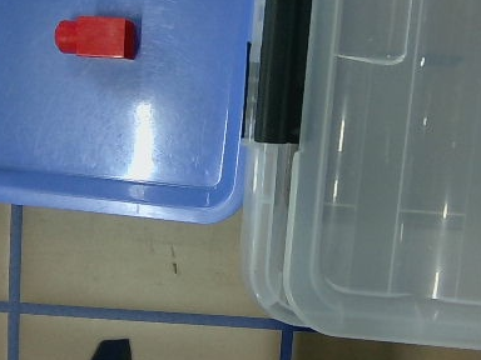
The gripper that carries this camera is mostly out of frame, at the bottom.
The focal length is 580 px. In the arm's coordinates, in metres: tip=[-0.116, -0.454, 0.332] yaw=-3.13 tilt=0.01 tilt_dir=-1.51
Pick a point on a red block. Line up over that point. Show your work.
Red block: pixel (97, 36)
Going straight down, the gripper lands at: (290, 211)
Error right in the picture: about -0.146 m
Error up in the picture: about 0.109 m
Picture right, in the arm's axes = (cos(yaw), sin(yaw)) = (cos(-3.13), sin(-3.13)) = (-1.000, -0.012)
Picture up, in the arm's axes = (-sin(yaw), cos(yaw)) = (0.012, -1.000)
Move = error right * picture right + error up * picture up = -0.146 * (-1.000, -0.012) + 0.109 * (0.012, -1.000) = (0.147, -0.107) m
Goal = tip + move = (-0.116, -0.454) + (0.147, -0.107) = (0.031, -0.561) m
Distance to move = sqrt(0.147^2 + (-0.107)^2) = 0.182 m
Already lined up (within 0.02 m)? 0.182 >= 0.02, so no
